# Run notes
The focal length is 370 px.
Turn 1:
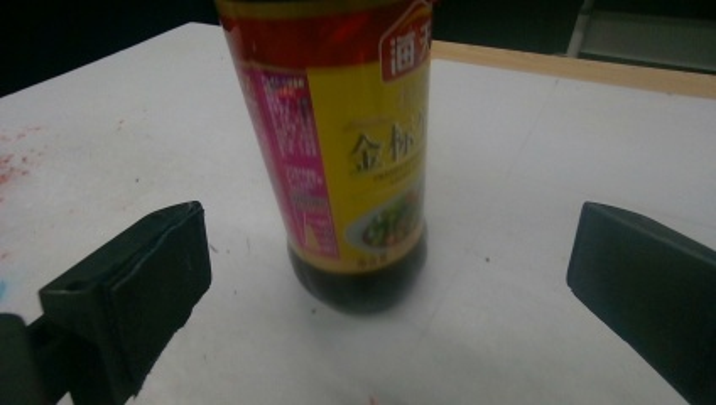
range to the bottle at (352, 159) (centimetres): 11
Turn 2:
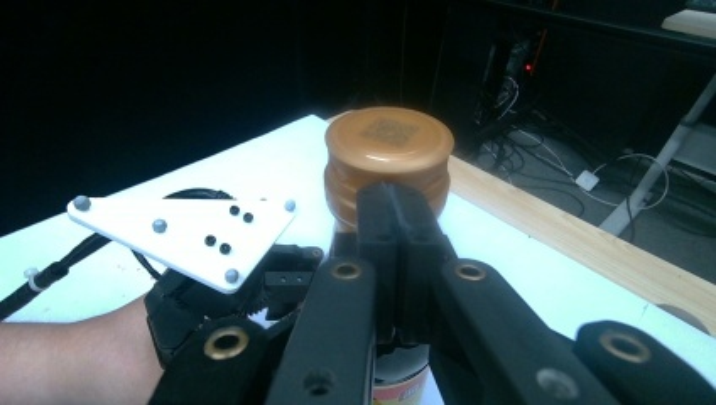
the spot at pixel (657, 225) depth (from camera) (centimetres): 141
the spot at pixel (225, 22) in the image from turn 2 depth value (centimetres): 90
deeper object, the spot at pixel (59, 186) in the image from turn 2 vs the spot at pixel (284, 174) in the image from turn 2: spot at pixel (59, 186) in the image from turn 2
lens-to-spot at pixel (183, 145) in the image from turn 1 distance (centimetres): 29
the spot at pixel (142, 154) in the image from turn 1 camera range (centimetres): 29
